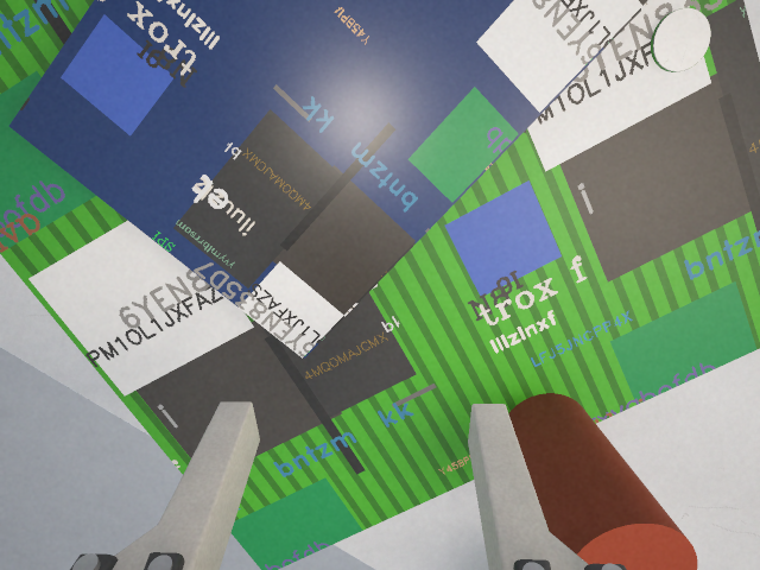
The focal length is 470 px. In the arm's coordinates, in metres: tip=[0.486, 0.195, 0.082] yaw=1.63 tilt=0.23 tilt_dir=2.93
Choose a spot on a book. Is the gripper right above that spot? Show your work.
Book: at (302, 128)
Going straight down, the gripper lands at: (362, 330)
Error right in the picture ≈ -0.018 m
Error up in the picture ≈ 0.083 m
Picture right, in the arm's axes = (cos(yaw), sin(yaw)) = (cos(1.63), sin(1.63)) = (-0.059, 0.998)
Picture up, in the arm's axes = (-sin(yaw), cos(yaw)) = (-0.998, -0.059)
Move = error right × picture right + error up × picture up = -0.018 × (-0.059, 0.998) + 0.083 × (-0.998, -0.059) = (-0.082, -0.023) m
Target = tip + move = (0.486, 0.195) + (-0.082, -0.023) = (0.404, 0.172) m
Length of the move = √((-0.082)² + (-0.023)²) = 0.085 m
Lined up (within 0.02 m)? 0.085 ≥ 0.02, so no
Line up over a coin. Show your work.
Coin: at (681, 39)
Going straight down, the gripper lands at: (362, 330)
Error right in the picture ≈ 0.118 m
Error up in the picture ≈ 0.112 m
Picture right, in the arm's axes = (cos(yaw), sin(yaw)) = (cos(1.63), sin(1.63)) = (-0.059, 0.998)
Picture up, in the arm's axes = (-sin(yaw), cos(yaw)) = (-0.998, -0.059)
Move = error right × picture right + error up × picture up = 0.118 × (-0.059, 0.998) + 0.112 × (-0.998, -0.059) = (-0.119, 0.111) m
Target = tip + move = (0.486, 0.195) + (-0.119, 0.111) = (0.367, 0.306) m
Length of the move = √((-0.119)² + 0.111²) = 0.163 m
Lined up already (within 0.02 m)? 0.163 ≥ 0.02, so no
